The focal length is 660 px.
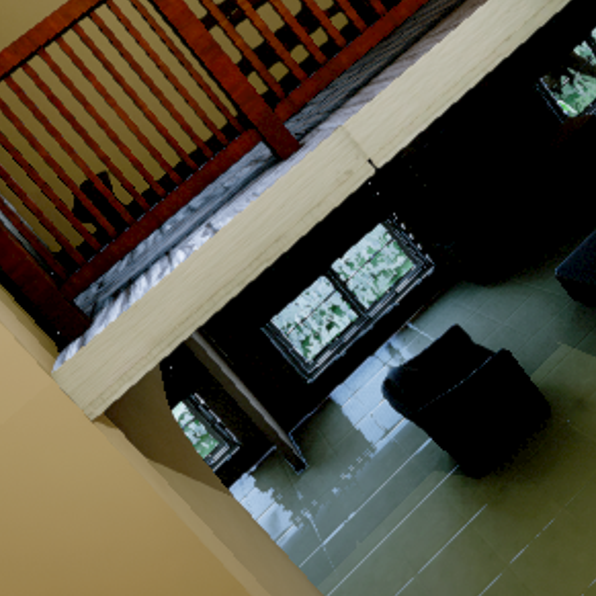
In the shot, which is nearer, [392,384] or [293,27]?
[293,27]

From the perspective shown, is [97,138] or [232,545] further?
[97,138]

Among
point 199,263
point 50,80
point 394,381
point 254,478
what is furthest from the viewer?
point 254,478

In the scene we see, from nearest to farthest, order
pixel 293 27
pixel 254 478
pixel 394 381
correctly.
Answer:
pixel 293 27, pixel 394 381, pixel 254 478

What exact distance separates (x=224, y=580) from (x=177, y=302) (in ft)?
3.05

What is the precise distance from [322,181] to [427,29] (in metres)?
1.00

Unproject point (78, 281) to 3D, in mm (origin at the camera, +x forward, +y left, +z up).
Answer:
(2318, 779, 75)

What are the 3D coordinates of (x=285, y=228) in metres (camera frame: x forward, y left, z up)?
(2.19, 0.05, 0.25)

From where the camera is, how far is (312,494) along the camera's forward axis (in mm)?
6548

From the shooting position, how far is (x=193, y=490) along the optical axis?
283 cm

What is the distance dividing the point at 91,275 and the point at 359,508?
4.19 meters

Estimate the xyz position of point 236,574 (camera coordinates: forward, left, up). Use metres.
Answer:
(2.43, 0.22, -0.89)

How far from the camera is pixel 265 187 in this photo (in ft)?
7.25

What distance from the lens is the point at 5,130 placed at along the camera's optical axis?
12.3 ft

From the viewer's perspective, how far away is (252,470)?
25.1 ft

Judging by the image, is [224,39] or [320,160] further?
[224,39]

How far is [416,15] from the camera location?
11.2ft

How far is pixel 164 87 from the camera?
12.9 ft

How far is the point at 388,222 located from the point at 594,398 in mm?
3150

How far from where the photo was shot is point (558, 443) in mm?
4980

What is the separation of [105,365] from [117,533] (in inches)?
21.1

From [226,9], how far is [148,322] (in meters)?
2.60

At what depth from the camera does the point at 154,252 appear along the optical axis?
2.79 m
